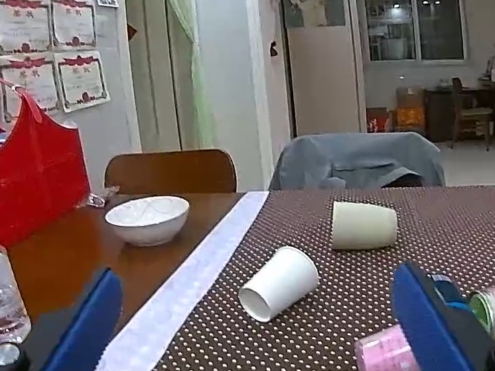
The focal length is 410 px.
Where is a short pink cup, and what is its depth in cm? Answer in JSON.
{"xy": [383, 359], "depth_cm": 32.1}
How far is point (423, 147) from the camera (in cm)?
112.4
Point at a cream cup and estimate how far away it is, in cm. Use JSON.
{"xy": [364, 225], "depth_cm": 62.1}
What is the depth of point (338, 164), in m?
1.19
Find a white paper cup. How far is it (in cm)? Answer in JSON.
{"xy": [277, 283], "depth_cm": 48.4}
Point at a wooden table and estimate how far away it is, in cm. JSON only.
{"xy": [66, 269], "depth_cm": 65.8}
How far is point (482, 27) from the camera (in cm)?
451.0
